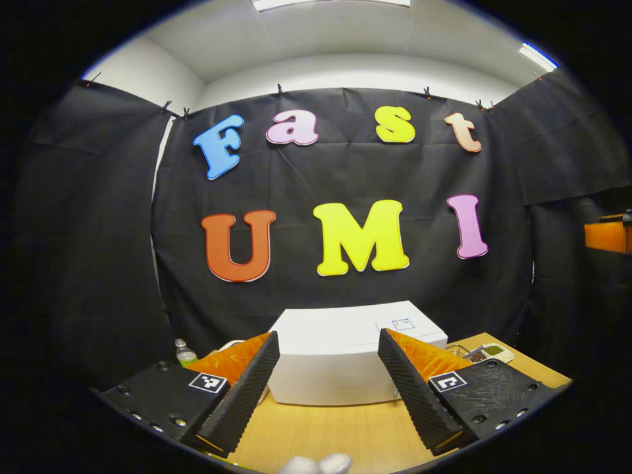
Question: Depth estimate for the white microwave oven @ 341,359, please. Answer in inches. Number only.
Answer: 12.8

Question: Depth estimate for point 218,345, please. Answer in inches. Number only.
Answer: 27.4

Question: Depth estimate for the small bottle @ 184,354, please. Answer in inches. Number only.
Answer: 15.0

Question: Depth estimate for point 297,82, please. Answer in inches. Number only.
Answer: 31.3

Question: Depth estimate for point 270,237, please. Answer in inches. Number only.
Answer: 28.9

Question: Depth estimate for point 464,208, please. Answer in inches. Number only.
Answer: 27.0

